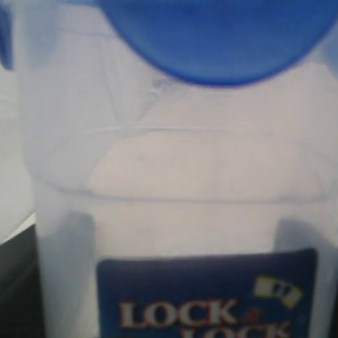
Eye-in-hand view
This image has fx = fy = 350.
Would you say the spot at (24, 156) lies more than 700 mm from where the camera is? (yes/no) no
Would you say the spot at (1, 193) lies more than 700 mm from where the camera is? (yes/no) no
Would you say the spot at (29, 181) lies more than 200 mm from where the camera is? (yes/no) yes
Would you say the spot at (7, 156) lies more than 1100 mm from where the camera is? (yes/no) no
